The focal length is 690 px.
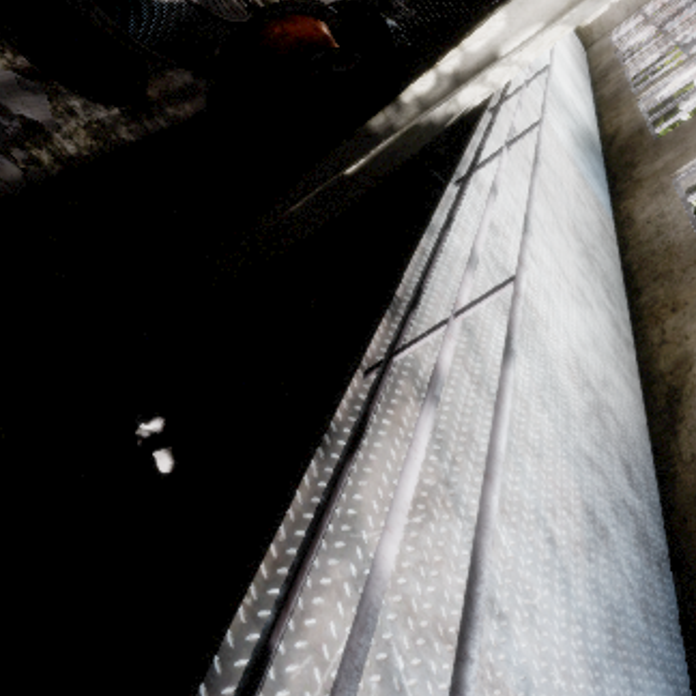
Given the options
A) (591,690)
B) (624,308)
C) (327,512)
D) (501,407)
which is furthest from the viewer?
(624,308)

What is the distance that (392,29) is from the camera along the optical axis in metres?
13.1

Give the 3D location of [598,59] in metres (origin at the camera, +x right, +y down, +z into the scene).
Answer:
(7.95, -9.06, 21.06)

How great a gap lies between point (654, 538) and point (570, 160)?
20.2 ft

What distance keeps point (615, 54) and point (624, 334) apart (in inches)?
657

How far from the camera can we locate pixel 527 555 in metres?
2.65

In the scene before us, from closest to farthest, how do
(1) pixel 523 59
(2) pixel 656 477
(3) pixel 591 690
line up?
(3) pixel 591 690 → (2) pixel 656 477 → (1) pixel 523 59

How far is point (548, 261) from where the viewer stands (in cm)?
529

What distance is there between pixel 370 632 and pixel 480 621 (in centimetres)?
27

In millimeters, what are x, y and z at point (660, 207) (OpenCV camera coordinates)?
(4043, -1815, 8387)

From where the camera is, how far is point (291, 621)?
65.2 inches

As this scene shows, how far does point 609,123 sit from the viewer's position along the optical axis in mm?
13683

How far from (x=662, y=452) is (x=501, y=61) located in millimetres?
3397

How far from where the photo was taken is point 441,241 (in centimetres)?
330

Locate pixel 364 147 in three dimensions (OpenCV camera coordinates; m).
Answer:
(0.20, -1.78, 6.30)

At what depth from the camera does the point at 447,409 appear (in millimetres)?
2785

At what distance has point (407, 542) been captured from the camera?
2.14 metres

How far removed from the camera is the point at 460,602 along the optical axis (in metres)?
2.18

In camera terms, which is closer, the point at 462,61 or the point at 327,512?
the point at 327,512

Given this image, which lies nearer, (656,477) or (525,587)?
(525,587)

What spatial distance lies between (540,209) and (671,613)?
3.64 m

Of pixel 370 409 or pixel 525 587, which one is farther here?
pixel 525 587

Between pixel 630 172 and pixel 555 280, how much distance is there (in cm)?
627
